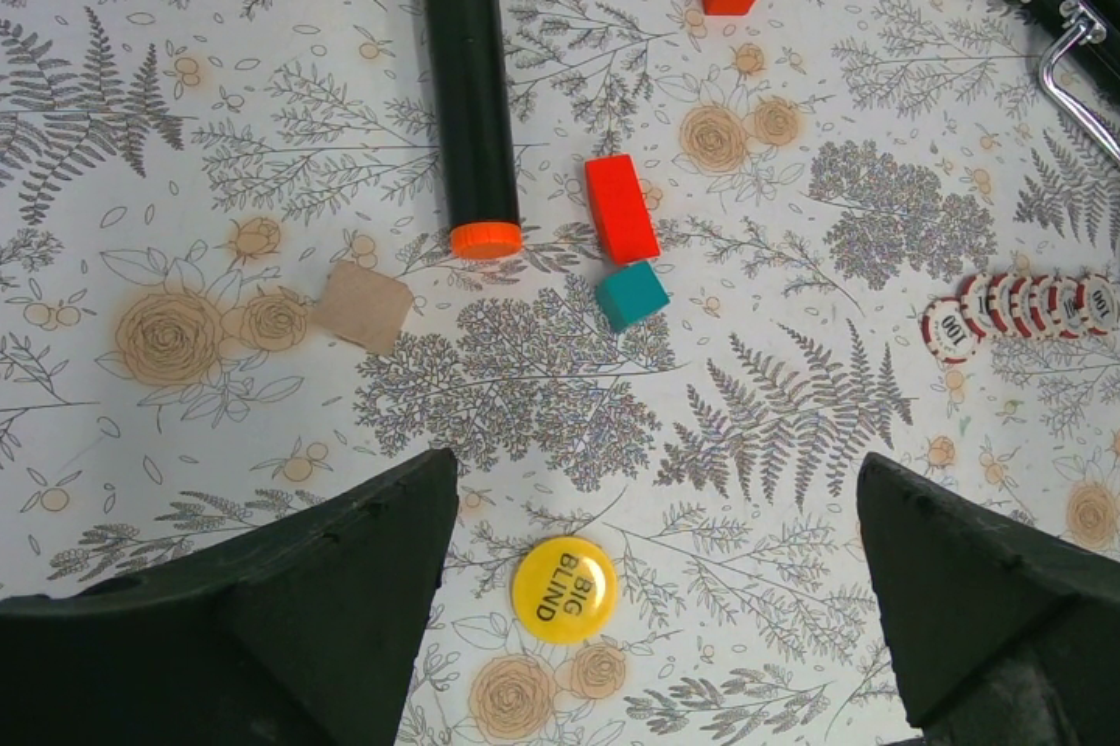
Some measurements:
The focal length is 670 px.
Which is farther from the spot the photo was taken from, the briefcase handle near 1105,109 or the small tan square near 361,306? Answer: the briefcase handle
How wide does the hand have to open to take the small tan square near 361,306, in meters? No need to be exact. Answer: 0.03 meters
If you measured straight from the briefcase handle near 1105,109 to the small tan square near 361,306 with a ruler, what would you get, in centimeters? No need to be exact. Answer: 49 centimeters
